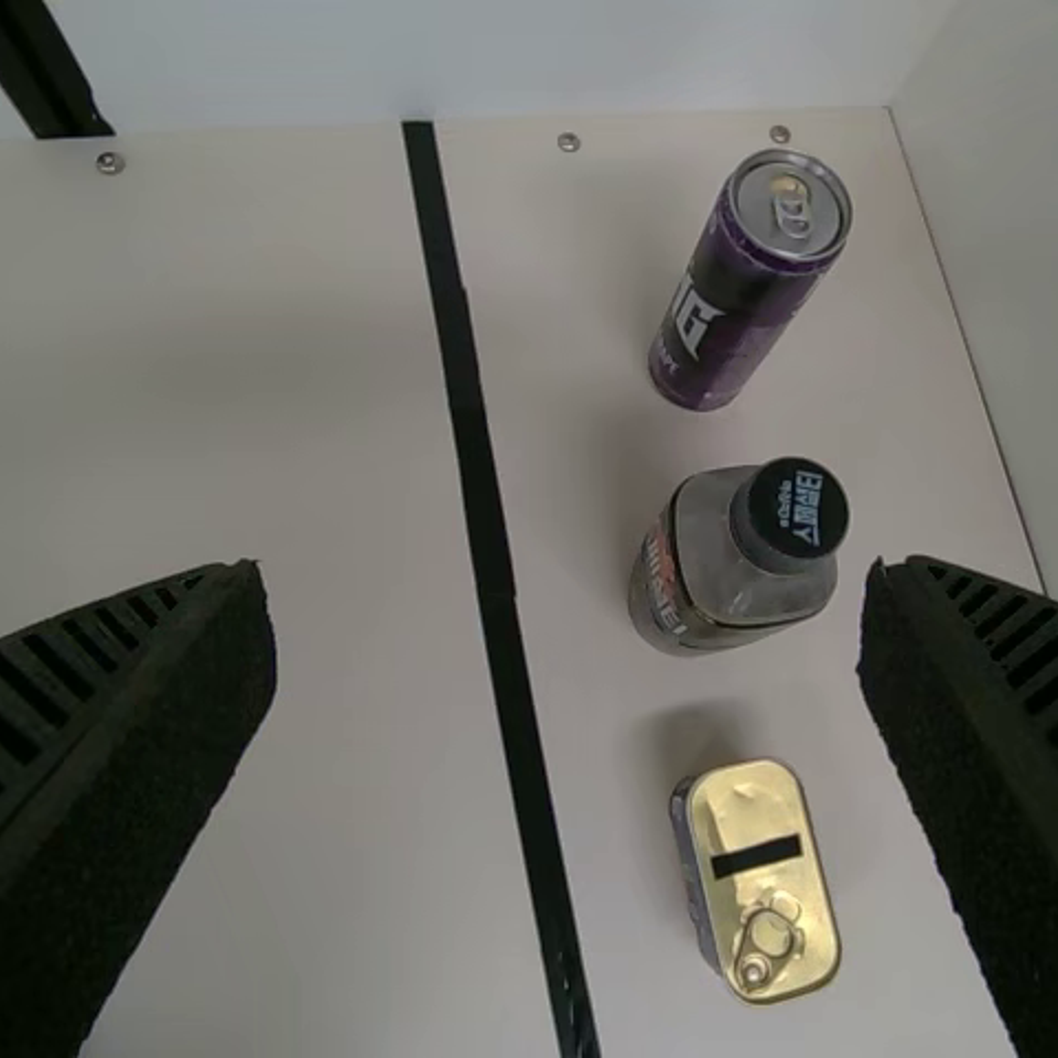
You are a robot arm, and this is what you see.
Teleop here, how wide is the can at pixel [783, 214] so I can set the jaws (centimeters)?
5 centimeters

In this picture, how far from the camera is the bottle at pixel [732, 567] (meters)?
0.33 meters

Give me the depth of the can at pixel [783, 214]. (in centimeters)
36 centimeters

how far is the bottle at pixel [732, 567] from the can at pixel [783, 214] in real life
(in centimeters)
15 centimeters

